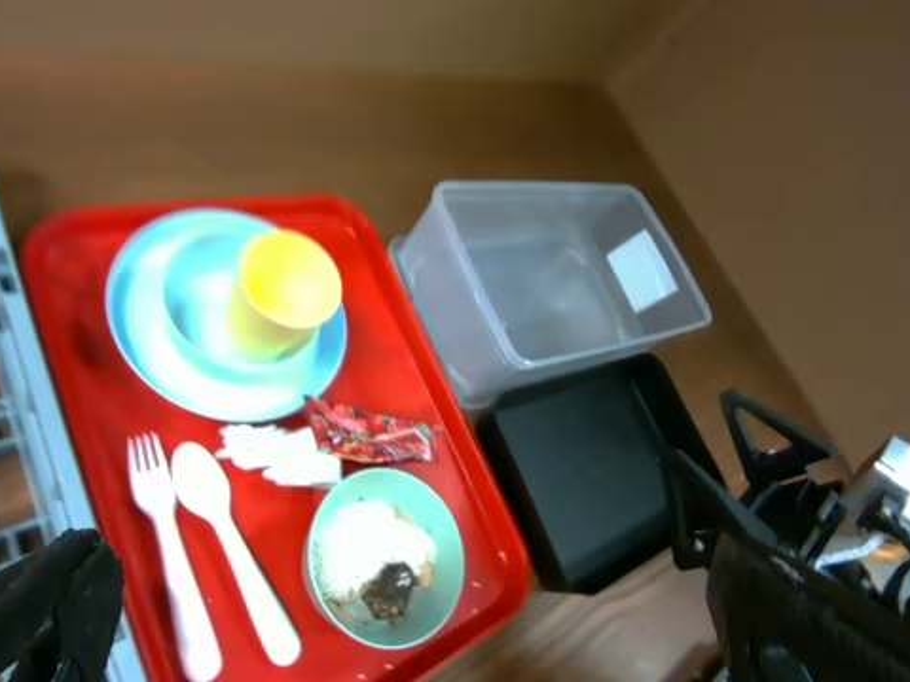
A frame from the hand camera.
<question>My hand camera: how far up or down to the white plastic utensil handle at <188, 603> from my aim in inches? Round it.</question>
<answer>10 inches down</answer>
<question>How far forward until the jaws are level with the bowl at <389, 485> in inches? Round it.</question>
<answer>12 inches</answer>
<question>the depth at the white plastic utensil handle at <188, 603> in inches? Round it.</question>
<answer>15 inches</answer>
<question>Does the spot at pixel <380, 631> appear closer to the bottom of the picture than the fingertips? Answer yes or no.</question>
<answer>yes</answer>
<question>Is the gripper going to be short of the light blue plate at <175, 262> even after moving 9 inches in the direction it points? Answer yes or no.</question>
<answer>yes</answer>
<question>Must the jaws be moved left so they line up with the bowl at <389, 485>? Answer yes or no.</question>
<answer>yes</answer>
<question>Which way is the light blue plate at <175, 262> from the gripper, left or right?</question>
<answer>left</answer>
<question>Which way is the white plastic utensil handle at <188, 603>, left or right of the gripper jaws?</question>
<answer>left</answer>
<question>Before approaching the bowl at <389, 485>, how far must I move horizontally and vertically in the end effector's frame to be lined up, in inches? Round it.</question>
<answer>1 inch left, then 9 inches down</answer>
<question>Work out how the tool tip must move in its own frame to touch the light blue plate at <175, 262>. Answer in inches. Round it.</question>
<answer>7 inches left, then 3 inches down, then 14 inches forward</answer>
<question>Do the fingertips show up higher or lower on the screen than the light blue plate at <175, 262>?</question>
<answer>lower</answer>
